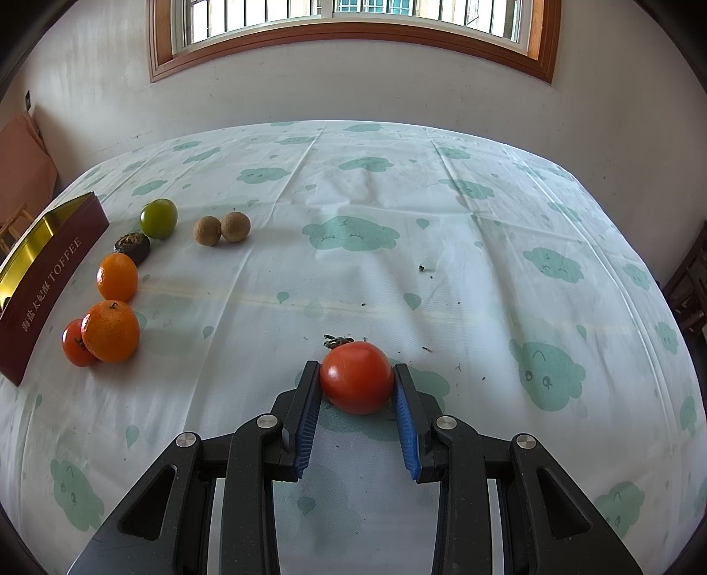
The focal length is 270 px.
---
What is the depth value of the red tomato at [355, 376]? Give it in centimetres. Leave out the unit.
9.9
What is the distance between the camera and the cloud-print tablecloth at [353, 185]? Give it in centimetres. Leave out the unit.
24.7
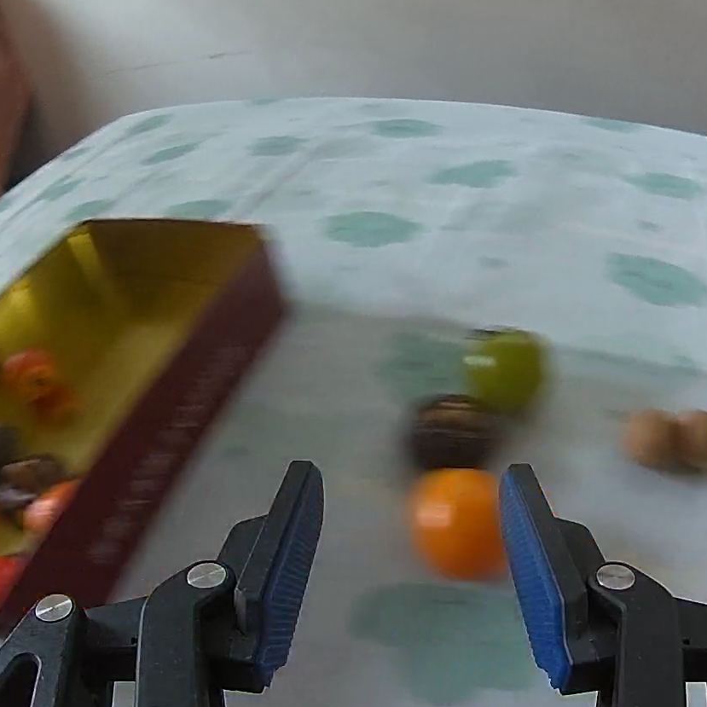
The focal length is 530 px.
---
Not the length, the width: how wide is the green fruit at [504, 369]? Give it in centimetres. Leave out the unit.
3.5
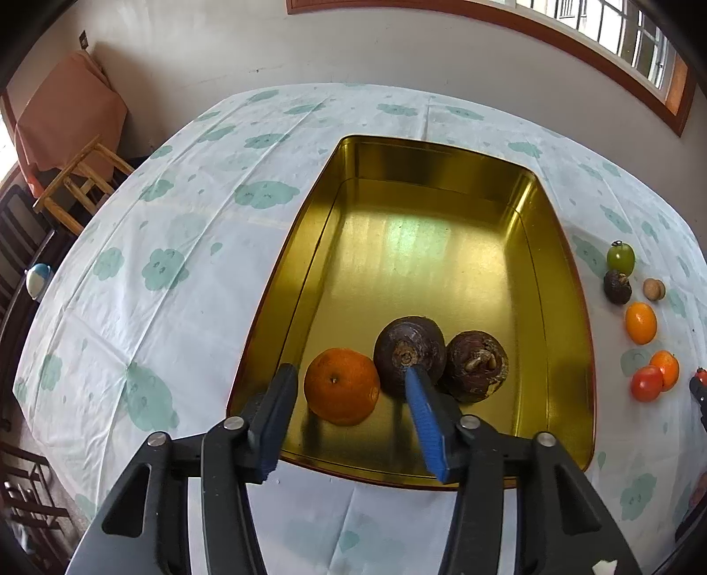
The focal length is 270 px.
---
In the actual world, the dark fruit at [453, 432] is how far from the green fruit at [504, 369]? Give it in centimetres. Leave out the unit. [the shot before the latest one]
3.3
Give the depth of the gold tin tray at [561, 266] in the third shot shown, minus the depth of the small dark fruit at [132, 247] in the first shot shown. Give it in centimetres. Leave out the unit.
-2.3
